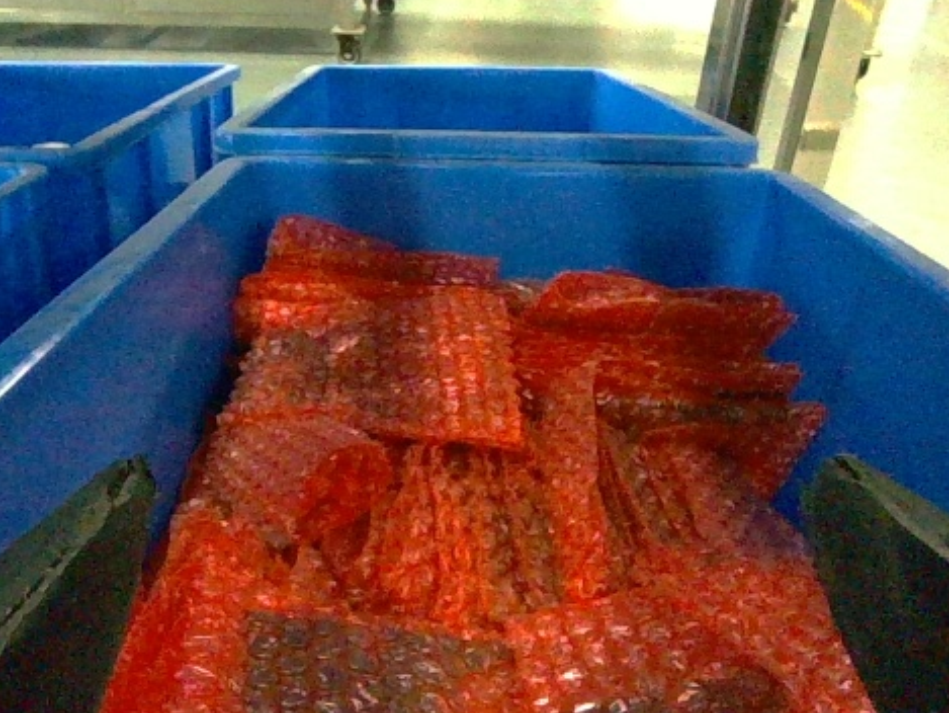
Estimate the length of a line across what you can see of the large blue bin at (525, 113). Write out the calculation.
True size ≈ 34.8 cm
Edges: (254, 108), (713, 118)
Apparent size = √((713 − 254)² + (118 − 108)²) = 459 px
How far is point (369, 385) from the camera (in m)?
0.380
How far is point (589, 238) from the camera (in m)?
0.517
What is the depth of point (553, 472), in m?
0.332
